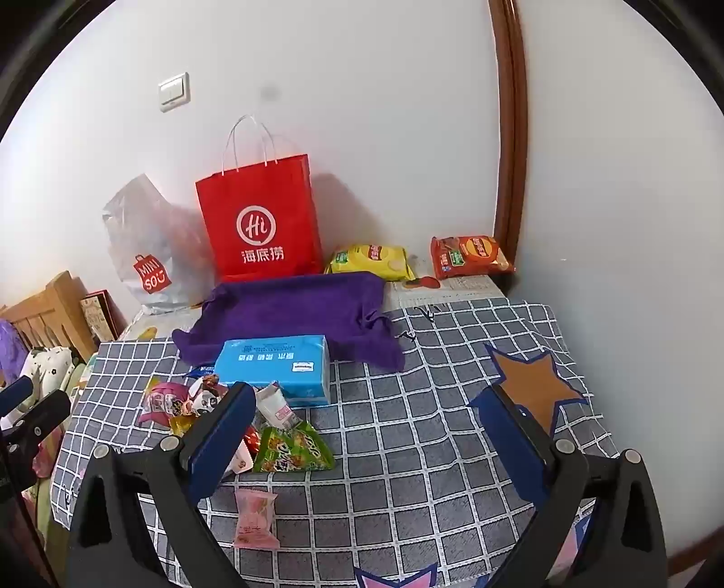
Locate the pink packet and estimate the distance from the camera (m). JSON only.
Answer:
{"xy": [254, 518], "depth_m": 0.202}

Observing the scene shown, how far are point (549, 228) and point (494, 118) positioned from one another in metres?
0.303

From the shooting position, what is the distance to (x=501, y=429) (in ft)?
0.284

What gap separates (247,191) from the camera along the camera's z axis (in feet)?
1.505

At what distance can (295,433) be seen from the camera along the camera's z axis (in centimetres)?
27.0

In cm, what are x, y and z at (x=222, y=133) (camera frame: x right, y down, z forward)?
(-33.0, -39.6, 48.0)

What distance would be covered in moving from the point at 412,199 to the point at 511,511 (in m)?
0.632

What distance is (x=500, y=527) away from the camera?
194 millimetres

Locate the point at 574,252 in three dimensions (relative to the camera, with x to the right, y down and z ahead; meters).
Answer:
(0.401, -0.107, 0.424)

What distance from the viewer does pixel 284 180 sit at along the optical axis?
0.452 metres

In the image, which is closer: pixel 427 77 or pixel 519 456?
pixel 519 456

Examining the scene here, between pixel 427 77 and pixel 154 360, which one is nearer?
pixel 154 360

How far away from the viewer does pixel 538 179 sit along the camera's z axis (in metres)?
0.497

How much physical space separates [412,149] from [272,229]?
0.359 metres

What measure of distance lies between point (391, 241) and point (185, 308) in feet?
1.734

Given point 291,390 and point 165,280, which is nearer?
point 291,390

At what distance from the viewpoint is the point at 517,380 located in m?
0.352

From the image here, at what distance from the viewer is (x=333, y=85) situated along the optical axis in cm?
45.6
